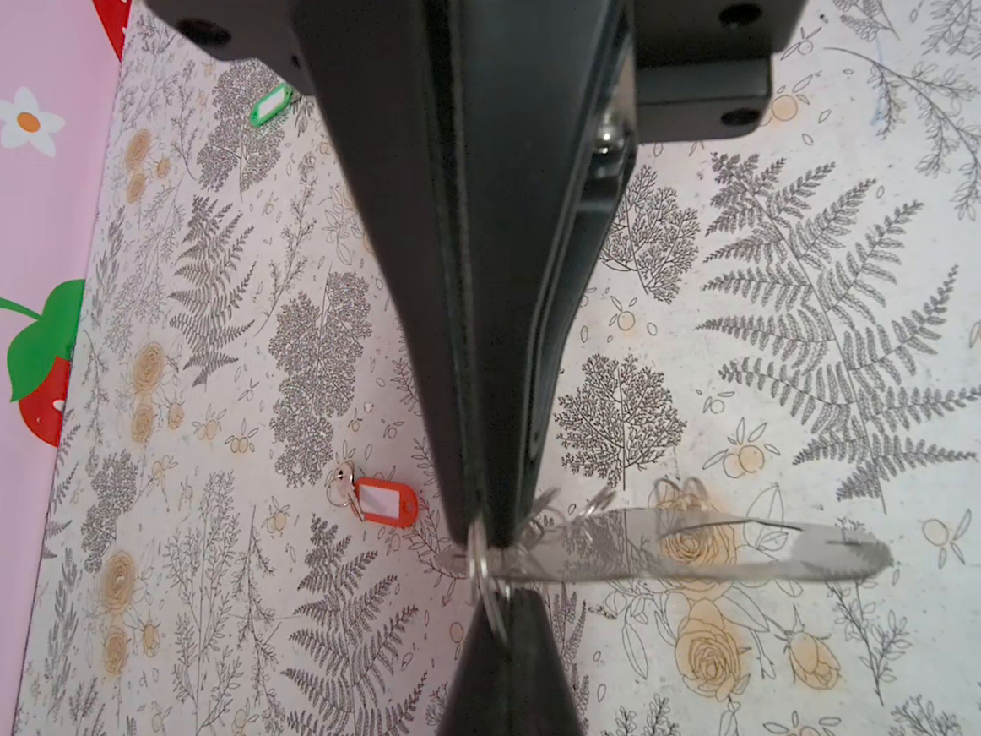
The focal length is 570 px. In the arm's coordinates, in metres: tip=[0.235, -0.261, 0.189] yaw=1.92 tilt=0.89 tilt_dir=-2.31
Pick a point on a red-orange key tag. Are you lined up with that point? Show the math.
Red-orange key tag: at (387, 503)
Where the gripper would land if lowered straight down: (715, 529)
Offset right in the picture ≈ -0.176 m
Offset up in the picture ≈ 0.008 m
Picture right, in the arm's axes = (cos(yaw), sin(yaw)) = (cos(1.92), sin(1.92)) = (-0.342, 0.940)
Picture up, in the arm's axes = (-sin(yaw), cos(yaw)) = (-0.940, -0.342)
Move = offset right · picture right + offset up · picture up = -0.176 · (-0.342, 0.940) + 0.008 · (-0.940, -0.342) = (0.053, -0.168) m
Goal = tip + move = (0.235, -0.261) + (0.053, -0.168) = (0.288, -0.429) m
Distance to move = √(0.053² + (-0.168)²) = 0.176 m
Lined up (within 0.02 m)? 0.176 ≥ 0.02, so no
